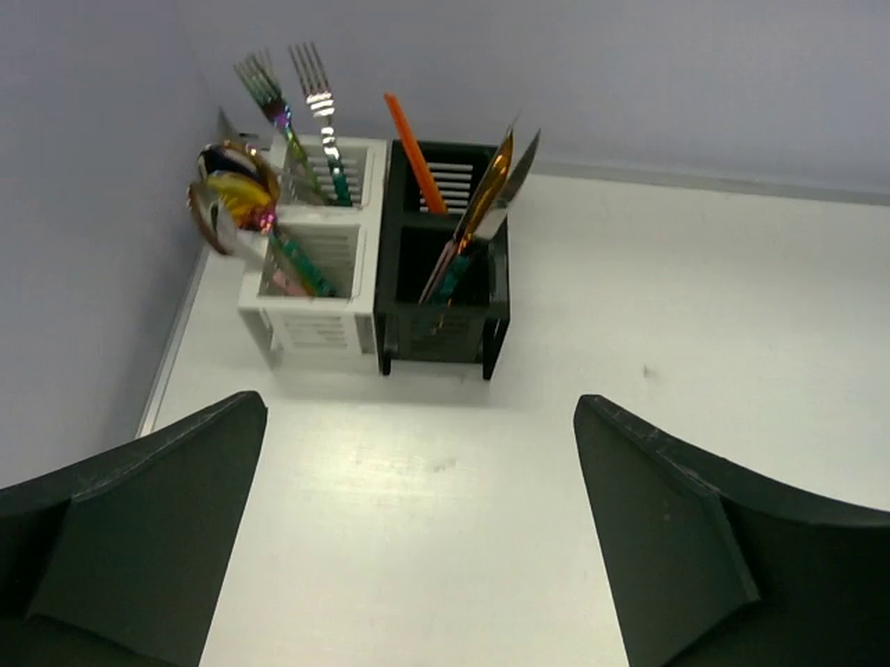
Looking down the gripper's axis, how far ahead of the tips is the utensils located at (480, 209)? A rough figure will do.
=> ~27 centimeters
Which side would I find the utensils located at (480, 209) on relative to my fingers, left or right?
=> Right
